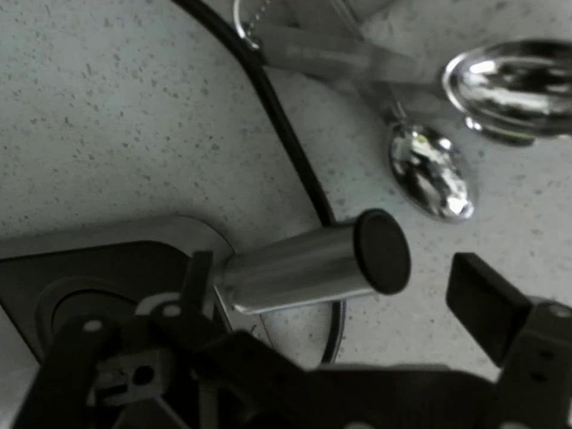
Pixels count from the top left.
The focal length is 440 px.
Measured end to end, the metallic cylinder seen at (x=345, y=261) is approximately 0.084 m.
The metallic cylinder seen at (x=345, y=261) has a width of 0.028 m.
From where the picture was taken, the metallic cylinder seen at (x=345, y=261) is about 0.160 m away.
